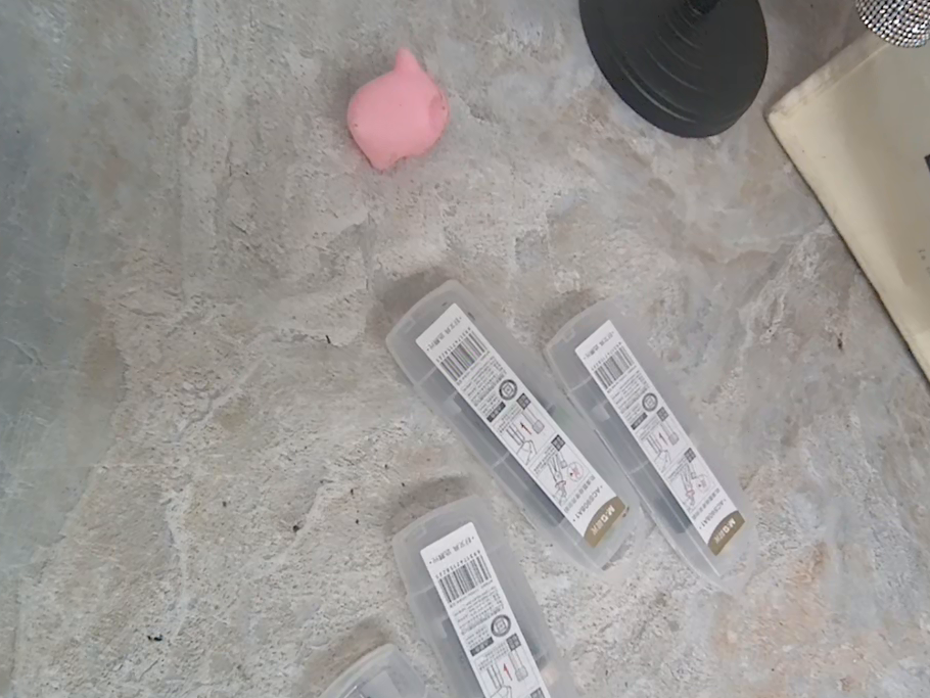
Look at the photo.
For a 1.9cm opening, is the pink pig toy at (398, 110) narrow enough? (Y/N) N
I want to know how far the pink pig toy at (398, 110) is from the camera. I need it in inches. About 11in.
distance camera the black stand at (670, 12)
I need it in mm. Maybe 351mm.
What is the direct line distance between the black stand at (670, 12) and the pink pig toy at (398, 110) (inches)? Looks like 7in.
